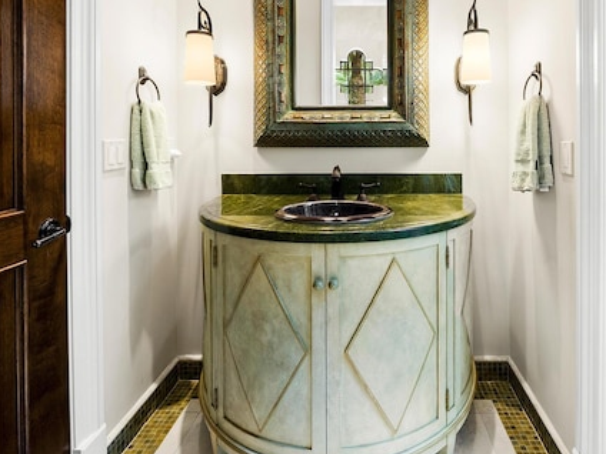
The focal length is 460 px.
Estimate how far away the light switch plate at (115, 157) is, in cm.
164.9
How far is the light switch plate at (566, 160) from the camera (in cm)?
155.8
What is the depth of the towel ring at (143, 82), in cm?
182.3
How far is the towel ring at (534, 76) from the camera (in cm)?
180.6
